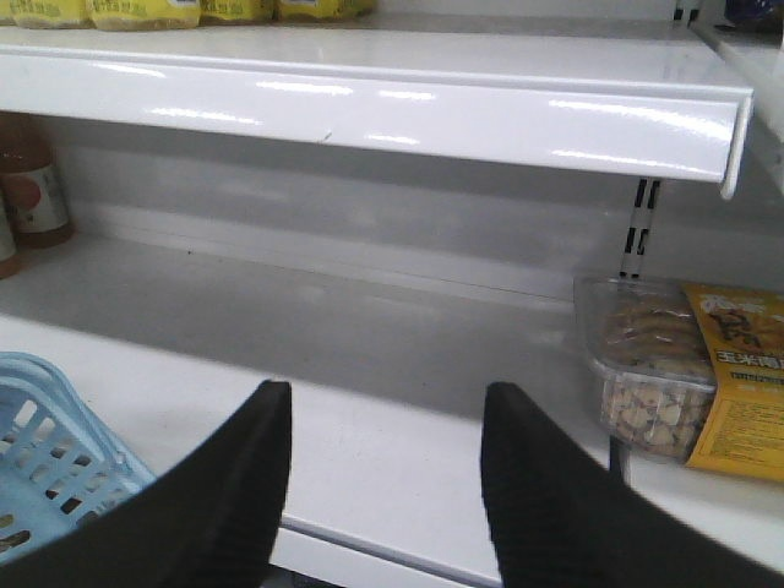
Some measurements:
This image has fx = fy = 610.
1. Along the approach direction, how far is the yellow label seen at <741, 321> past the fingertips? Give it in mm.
approx. 312 millimetres
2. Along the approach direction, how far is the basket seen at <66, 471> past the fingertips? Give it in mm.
approx. 241 millimetres
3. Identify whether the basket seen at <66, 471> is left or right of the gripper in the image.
left
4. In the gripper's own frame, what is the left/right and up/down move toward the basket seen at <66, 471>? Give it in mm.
left by 216 millimetres, then down by 204 millimetres
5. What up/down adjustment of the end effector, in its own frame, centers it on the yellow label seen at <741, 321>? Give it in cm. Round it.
down by 13 centimetres
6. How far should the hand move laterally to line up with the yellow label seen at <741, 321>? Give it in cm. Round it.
right by 27 centimetres
